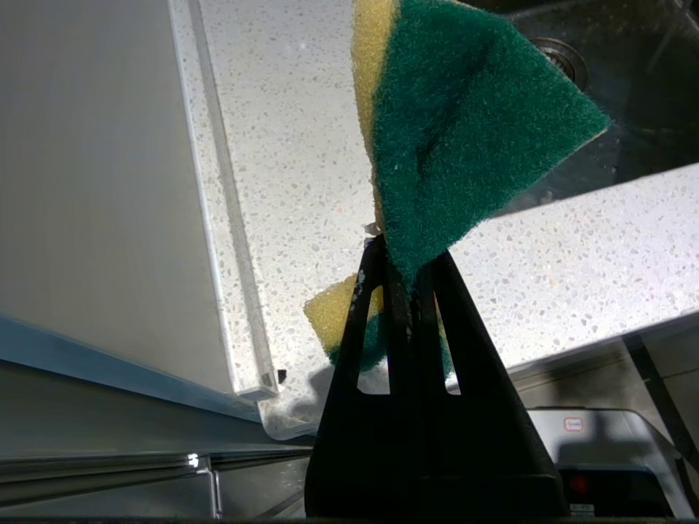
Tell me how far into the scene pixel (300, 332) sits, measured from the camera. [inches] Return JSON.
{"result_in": 11.9}
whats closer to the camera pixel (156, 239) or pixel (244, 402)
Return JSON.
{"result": "pixel (156, 239)"}
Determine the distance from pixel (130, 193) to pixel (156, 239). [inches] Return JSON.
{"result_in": 1.0}
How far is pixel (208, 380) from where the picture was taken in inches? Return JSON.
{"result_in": 10.0}
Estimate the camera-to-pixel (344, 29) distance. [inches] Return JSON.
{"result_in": 15.8}
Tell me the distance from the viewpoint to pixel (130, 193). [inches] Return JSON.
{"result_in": 9.1}
